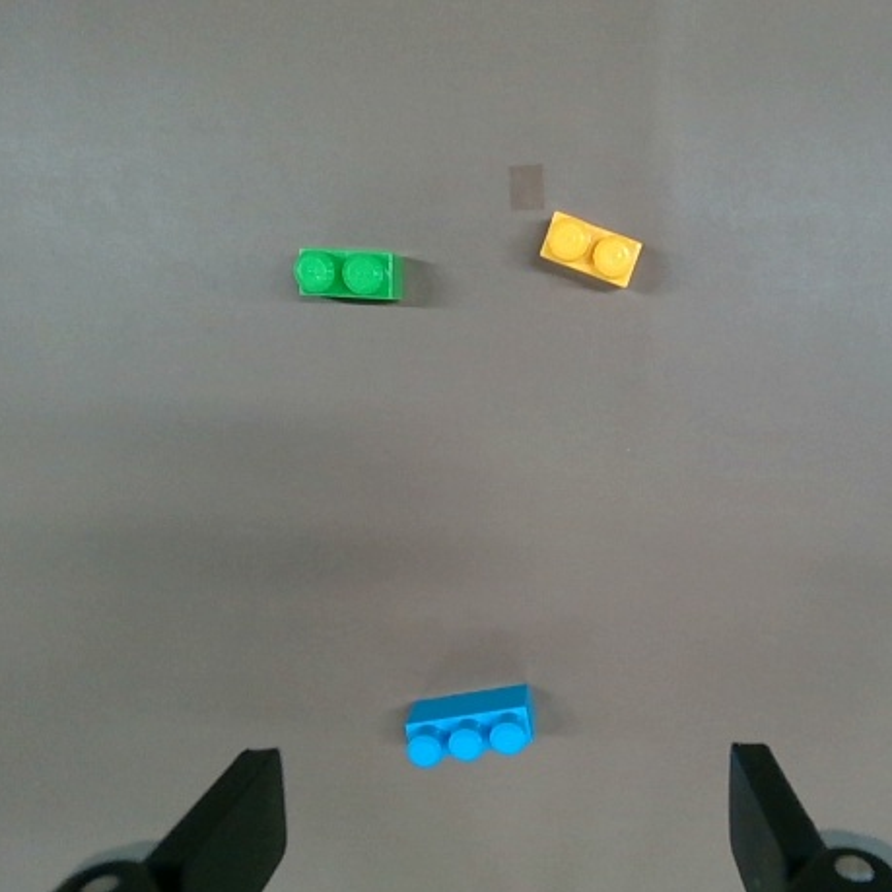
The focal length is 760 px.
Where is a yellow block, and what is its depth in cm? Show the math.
Location: (591, 249)
Edge pixels: (546, 233), (634, 266)
Apparent size = √((634 - 546)² + (266 - 233)²) = 94 px
True size ≈ 6.1 cm
Distance = focal length × true size / apparent size = 760 × 6.1 / 94 = 49.3 cm
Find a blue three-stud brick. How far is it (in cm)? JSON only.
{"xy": [471, 727], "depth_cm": 56.5}
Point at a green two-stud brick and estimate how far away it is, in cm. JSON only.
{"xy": [350, 278], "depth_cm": 48.8}
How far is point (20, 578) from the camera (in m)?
0.58
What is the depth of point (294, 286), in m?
0.54
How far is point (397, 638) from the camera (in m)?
0.59
